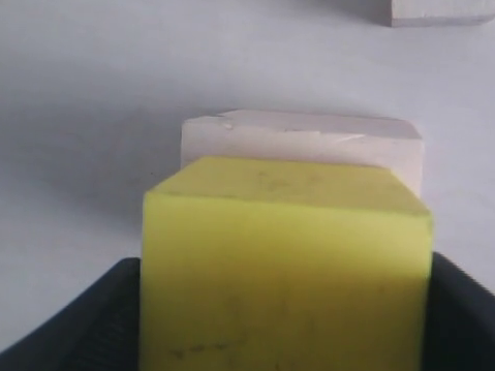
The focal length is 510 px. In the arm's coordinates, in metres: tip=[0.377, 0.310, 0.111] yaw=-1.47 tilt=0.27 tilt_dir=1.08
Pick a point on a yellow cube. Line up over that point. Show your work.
Yellow cube: pixel (287, 269)
Where the gripper would land: (279, 295)
Error right in the picture ~ 0.004 m
Error up in the picture ~ 0.015 m
Picture right, in the arm's axes = (cos(yaw), sin(yaw)) = (cos(-1.47), sin(-1.47)) = (0.101, -0.995)
Picture up, in the arm's axes = (-sin(yaw), cos(yaw)) = (0.995, 0.101)
Move = error right * picture right + error up * picture up = 0.004 * (0.101, -0.995) + 0.015 * (0.995, 0.101) = (0.015, -0.002) m
New position = tip + move = (0.377, 0.310) + (0.015, -0.002) = (0.392, 0.308) m
Distance to move = sqrt(0.015**2 + (-0.002)**2) = 0.015 m
Lined up already (within 0.02 m)? 0.015 < 0.02, so yes
